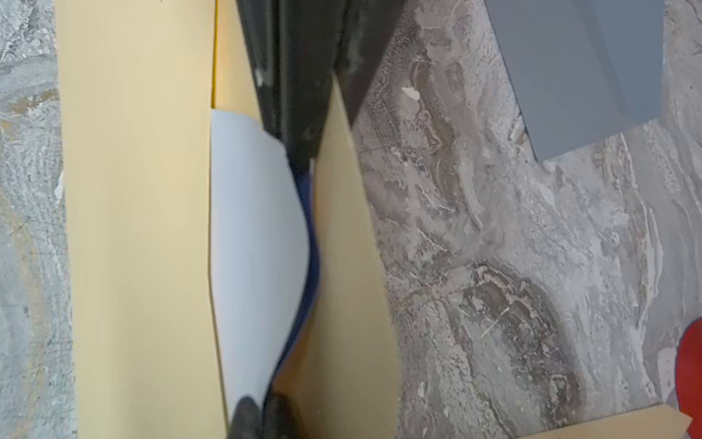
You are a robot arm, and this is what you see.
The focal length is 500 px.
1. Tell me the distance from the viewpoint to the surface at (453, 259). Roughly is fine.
13 inches
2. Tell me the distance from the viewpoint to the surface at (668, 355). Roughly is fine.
16 inches
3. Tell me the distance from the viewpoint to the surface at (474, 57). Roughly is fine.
14 inches
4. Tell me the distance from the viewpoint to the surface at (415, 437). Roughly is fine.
12 inches
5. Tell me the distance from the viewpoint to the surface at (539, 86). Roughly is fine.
15 inches
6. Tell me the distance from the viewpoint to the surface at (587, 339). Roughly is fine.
15 inches
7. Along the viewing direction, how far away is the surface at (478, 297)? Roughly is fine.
13 inches
